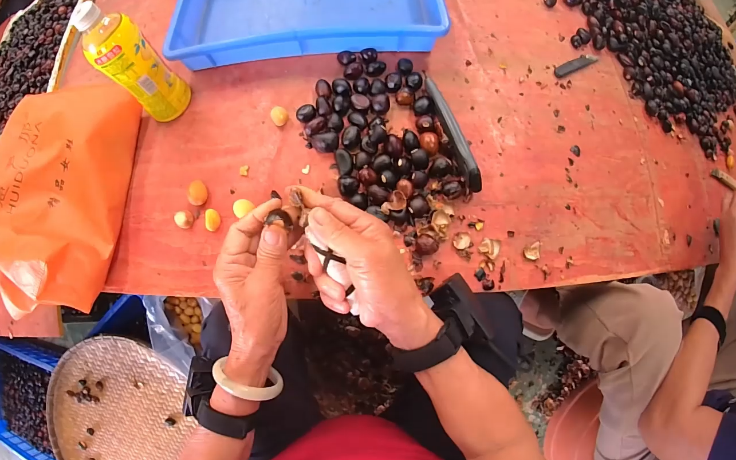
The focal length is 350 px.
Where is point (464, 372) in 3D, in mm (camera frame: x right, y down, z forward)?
(90, 125, 289)

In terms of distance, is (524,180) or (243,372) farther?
(524,180)

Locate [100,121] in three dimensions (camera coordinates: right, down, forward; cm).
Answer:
(-33.9, -14.4, 34.2)

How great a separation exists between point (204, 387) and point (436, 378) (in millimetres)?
221

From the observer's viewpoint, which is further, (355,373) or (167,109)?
(355,373)

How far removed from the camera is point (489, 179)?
15.38 inches

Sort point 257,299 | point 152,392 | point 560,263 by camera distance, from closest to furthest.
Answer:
point 257,299
point 560,263
point 152,392

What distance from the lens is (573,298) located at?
0.475 m

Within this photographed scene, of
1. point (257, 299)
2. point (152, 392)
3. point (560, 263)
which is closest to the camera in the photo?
point (257, 299)

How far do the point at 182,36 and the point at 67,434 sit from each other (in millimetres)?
926

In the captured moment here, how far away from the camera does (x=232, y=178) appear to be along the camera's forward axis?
0.391m

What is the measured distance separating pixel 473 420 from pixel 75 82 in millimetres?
782

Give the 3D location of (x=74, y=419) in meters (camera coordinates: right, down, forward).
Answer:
(-0.684, 0.468, 0.531)

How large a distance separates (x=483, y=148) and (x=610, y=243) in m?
0.210

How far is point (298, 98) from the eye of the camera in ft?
1.337

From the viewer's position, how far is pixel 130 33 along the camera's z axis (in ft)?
0.864

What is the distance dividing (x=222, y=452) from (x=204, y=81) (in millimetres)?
453

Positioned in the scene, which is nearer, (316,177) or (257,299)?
(257,299)

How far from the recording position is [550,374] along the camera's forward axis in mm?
724

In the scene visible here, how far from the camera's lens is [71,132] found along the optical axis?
1.066ft

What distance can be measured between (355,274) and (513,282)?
202 mm

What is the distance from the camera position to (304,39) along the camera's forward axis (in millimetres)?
396

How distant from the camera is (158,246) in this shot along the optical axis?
373 mm
